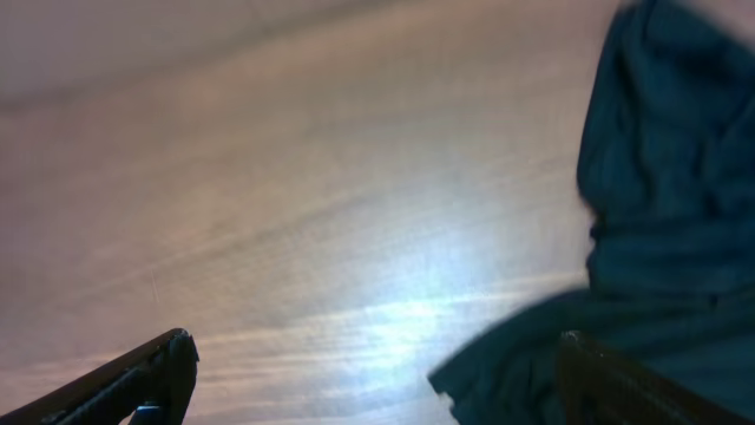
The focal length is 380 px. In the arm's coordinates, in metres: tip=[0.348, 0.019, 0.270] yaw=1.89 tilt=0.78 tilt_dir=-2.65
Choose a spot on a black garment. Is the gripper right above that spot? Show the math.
Black garment: at (664, 307)
Going straight down, the gripper lands at: (425, 348)
Offset right in the picture ~ 0.202 m
Offset up in the picture ~ 0.032 m
Picture right, in the arm's axes = (cos(yaw), sin(yaw)) = (cos(1.89), sin(1.89)) = (-0.314, 0.949)
Picture up, in the arm's axes = (-sin(yaw), cos(yaw)) = (-0.949, -0.314)
Move = offset right * picture right + offset up * picture up = 0.202 * (-0.314, 0.949) + 0.032 * (-0.949, -0.314) = (-0.094, 0.182) m
New position = tip + move = (0.348, 0.019) + (-0.094, 0.182) = (0.254, 0.201) m
Length of the move = sqrt((-0.094)**2 + 0.182**2) = 0.205 m
Lined up (within 0.02 m)? 0.205 >= 0.02, so no
